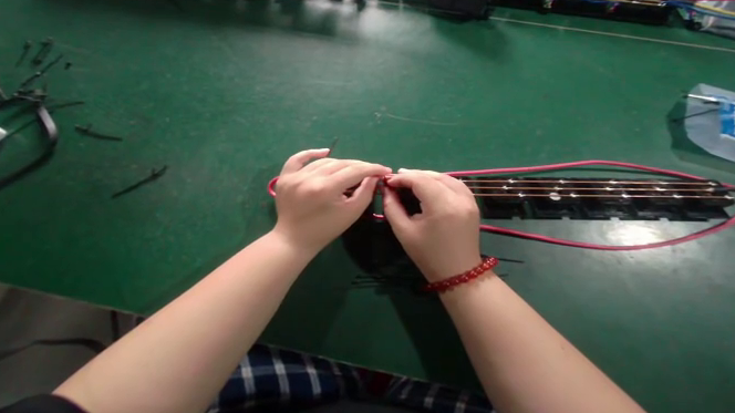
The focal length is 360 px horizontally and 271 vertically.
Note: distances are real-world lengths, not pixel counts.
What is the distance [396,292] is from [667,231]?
11.81 inches

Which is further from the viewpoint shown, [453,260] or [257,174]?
[257,174]

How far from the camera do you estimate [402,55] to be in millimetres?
459

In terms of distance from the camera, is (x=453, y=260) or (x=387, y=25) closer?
(x=453, y=260)

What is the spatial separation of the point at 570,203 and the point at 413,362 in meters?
0.245

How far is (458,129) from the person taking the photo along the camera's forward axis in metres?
0.422

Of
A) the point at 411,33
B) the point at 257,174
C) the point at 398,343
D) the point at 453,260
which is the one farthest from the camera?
the point at 411,33

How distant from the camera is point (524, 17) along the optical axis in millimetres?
482

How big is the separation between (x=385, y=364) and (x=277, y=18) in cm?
59.4

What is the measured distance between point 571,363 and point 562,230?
0.151 metres

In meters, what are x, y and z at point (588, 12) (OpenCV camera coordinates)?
(0.359, -0.407, 0.482)

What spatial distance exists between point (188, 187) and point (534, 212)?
1.239 ft

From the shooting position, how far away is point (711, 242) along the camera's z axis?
15.38 inches

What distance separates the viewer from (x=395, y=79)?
1.470 ft

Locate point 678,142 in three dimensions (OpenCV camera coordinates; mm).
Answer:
(384, -103, 422)

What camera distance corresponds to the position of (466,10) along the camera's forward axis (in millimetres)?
464

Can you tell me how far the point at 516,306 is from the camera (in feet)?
1.029

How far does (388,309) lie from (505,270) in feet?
0.403

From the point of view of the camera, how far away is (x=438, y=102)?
433mm

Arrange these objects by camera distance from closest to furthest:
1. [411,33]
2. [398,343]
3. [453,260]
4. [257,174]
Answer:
[453,260] → [398,343] → [257,174] → [411,33]

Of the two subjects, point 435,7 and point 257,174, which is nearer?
point 257,174

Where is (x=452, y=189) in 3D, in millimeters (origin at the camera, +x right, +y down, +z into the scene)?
(77, -21, 326)

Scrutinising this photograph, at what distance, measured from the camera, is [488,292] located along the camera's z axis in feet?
1.025
